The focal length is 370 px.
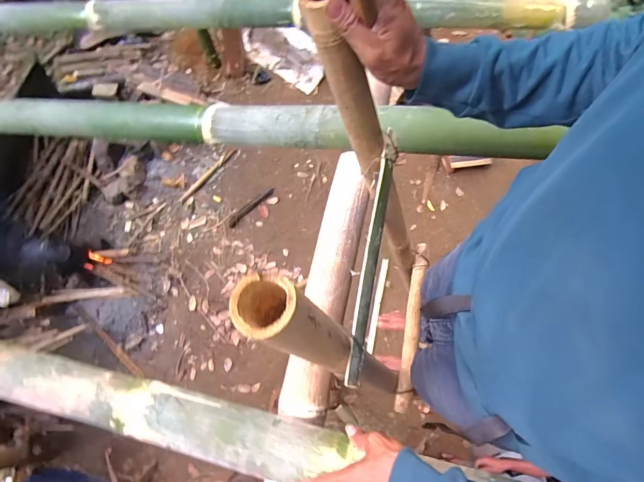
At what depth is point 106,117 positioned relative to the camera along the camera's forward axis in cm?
75.7

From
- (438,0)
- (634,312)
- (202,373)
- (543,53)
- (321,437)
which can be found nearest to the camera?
(634,312)

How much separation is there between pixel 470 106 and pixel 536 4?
442 mm

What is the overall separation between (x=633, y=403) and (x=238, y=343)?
2.72m

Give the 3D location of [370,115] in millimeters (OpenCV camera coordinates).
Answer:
(59, -153, 452)

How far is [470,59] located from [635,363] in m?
0.28

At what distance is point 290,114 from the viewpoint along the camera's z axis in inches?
25.54

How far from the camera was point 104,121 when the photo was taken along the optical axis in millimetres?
762

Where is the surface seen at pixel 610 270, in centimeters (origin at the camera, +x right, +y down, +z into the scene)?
(17.4, 1.8, 22.6)

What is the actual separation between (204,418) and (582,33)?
61.0cm

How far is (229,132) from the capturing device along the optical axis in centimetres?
68.1

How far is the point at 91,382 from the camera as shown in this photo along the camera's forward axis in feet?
1.85

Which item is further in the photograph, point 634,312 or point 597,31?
point 597,31

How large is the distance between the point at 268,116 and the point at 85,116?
405 millimetres

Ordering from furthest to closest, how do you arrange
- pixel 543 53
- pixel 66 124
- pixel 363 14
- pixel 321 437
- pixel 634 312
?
pixel 66 124 > pixel 321 437 > pixel 543 53 > pixel 363 14 > pixel 634 312

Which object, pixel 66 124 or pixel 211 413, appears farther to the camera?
pixel 66 124

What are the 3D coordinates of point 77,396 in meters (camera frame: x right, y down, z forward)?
(-0.368, 0.235, 0.562)

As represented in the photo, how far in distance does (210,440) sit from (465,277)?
0.40 metres

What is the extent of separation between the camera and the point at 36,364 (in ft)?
1.91

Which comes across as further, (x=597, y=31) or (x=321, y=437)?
(x=321, y=437)

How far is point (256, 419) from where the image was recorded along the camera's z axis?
500 millimetres

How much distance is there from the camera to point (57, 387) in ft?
1.87

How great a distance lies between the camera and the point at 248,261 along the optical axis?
2.90 meters
